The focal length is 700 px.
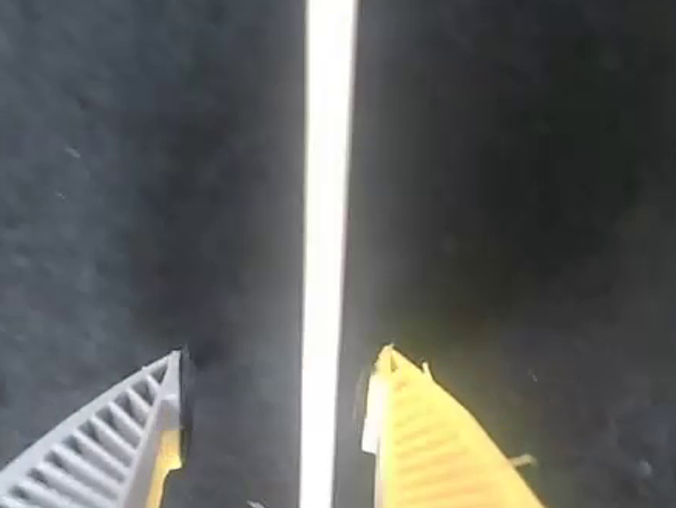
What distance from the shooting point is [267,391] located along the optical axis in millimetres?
122

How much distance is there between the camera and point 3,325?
10.9 centimetres

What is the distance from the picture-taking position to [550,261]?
12.1 centimetres

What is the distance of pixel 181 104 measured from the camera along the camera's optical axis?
9.9cm

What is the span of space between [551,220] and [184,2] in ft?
0.217

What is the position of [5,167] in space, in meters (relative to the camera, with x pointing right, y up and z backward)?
(-0.048, 0.013, -0.099)

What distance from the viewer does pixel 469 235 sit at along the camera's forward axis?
11.7 cm

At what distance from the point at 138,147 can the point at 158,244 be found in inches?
0.62

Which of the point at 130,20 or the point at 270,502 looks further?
the point at 270,502

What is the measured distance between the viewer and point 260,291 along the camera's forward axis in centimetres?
11.4

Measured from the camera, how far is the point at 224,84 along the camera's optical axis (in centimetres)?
9.9

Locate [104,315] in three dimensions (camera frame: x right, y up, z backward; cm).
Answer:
(-3.8, -1.0, -11.1)

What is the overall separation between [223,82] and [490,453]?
6.5cm

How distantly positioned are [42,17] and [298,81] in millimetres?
36

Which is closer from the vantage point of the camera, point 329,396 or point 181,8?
point 181,8

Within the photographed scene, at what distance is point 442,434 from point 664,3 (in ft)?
0.227

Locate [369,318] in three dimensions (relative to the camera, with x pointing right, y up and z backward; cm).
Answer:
(0.5, -1.1, -12.2)

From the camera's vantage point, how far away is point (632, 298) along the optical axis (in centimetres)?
12.6

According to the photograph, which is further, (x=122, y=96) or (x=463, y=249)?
(x=463, y=249)

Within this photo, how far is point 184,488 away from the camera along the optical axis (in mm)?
129

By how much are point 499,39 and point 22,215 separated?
0.074 m
